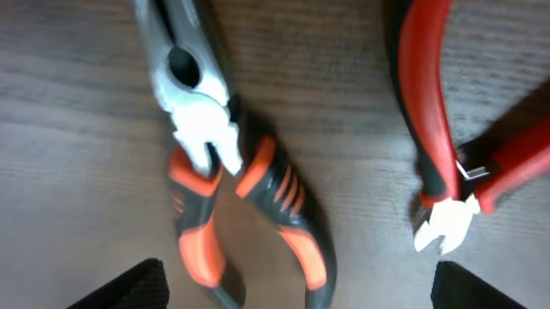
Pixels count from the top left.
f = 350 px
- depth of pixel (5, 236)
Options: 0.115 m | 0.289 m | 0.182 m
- 0.182 m
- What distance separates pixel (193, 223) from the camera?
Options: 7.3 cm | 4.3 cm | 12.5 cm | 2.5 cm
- 12.5 cm
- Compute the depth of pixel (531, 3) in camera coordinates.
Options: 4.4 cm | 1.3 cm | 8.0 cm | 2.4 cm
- 8.0 cm
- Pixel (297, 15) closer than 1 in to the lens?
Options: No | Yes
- No
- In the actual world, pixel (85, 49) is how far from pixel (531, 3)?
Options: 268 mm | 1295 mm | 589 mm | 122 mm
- 122 mm
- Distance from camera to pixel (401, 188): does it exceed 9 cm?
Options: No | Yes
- Yes
